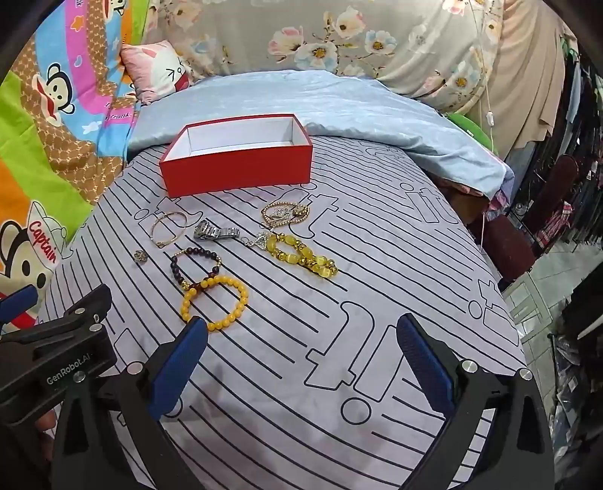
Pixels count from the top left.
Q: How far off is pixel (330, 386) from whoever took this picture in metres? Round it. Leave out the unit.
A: 0.17
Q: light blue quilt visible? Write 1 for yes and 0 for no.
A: 1
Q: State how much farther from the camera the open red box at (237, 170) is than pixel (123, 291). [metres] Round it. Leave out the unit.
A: 0.10
